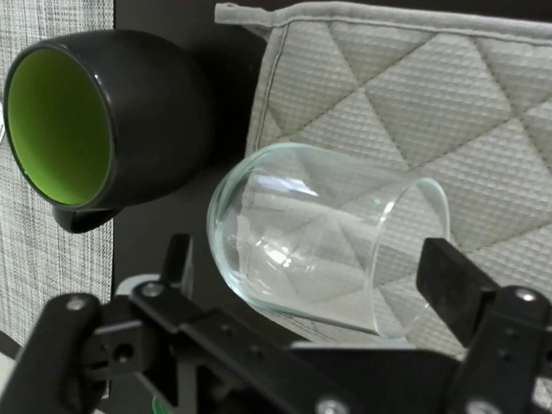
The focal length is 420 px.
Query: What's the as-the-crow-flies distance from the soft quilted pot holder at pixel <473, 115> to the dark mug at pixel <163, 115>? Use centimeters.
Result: ~15.6 centimeters.
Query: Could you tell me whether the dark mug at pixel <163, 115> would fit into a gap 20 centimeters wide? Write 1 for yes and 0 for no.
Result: 1
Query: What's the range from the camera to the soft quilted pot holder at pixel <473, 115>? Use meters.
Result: ~0.208 meters.
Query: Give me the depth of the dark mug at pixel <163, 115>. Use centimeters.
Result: ~22.3 centimeters.
